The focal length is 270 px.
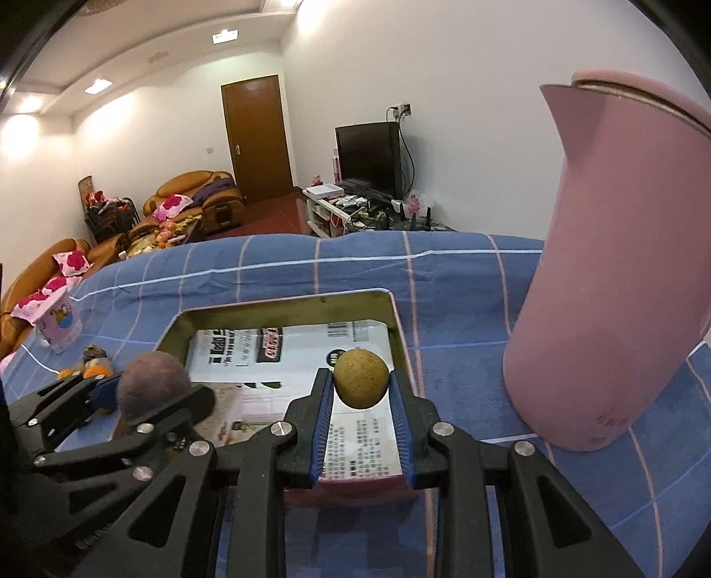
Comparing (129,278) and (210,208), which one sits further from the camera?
(210,208)

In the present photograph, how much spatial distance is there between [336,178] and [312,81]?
54.77 inches

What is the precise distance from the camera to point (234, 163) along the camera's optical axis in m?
3.46

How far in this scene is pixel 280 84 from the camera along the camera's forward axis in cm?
307.3

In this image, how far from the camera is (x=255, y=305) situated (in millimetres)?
227

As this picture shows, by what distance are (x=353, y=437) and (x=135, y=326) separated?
32.6 cm

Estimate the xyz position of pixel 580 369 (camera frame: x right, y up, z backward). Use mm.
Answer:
(121, -34, -109)

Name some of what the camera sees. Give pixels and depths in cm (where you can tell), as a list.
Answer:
- purple fruit [153, 382]: 10.1 cm
- pink mug [60, 327]
- tall pink jug [621, 275]
- small tan-yellow fruit [361, 379]: 11.1 cm

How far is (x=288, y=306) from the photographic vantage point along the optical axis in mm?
229

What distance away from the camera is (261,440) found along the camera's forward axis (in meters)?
0.07

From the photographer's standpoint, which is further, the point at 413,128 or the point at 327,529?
the point at 413,128

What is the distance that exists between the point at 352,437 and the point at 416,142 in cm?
153.4

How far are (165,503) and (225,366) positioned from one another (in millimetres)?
195

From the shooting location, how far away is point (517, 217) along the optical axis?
917mm

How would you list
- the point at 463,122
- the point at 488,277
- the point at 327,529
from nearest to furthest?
1. the point at 327,529
2. the point at 488,277
3. the point at 463,122

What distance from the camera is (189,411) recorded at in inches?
4.20

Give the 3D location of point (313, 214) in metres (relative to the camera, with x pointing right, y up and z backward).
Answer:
(-0.394, 0.818, -2.309)

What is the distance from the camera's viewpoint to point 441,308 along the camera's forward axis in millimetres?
242
